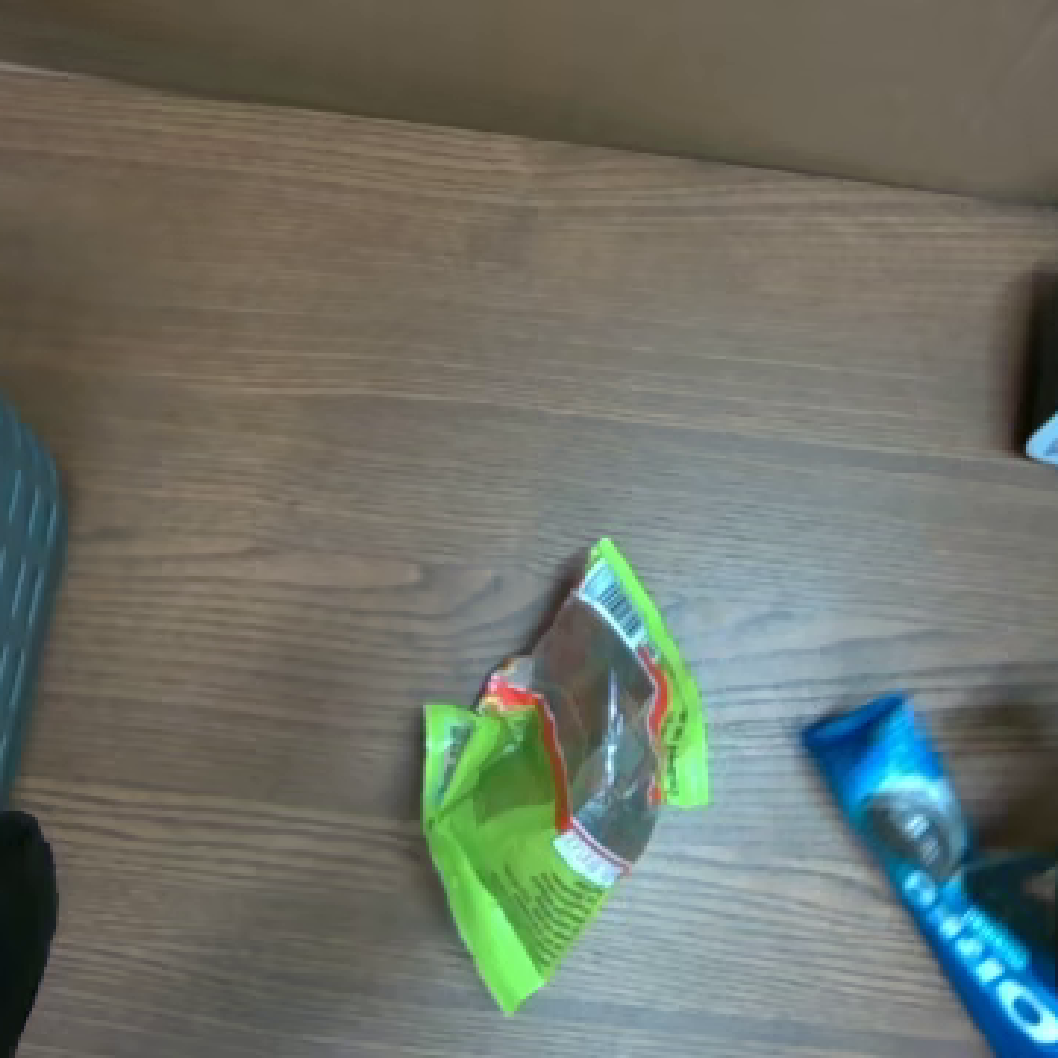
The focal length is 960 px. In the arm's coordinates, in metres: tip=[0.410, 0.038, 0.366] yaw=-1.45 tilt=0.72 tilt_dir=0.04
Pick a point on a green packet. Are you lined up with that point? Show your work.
Green packet: pixel (559, 762)
Going straight down, the gripper lands at: (482, 808)
Offset right in the picture: about 0.032 m
Offset up in the picture: about 0.019 m
Picture right, in the arm's axes = (cos(yaw), sin(yaw)) = (cos(-1.45), sin(-1.45)) = (0.121, -0.993)
Picture up, in the arm's axes = (-sin(yaw), cos(yaw)) = (0.993, 0.121)
Move = offset right * picture right + offset up * picture up = 0.032 * (0.121, -0.993) + 0.019 * (0.993, 0.121) = (0.023, -0.029) m
Goal = tip + move = (0.410, 0.038) + (0.023, -0.029) = (0.433, 0.009) m
Distance to move = sqrt(0.023^2 + (-0.029)^2) = 0.037 m
Lined up (within 0.02 m)? 0.037 >= 0.02, so no
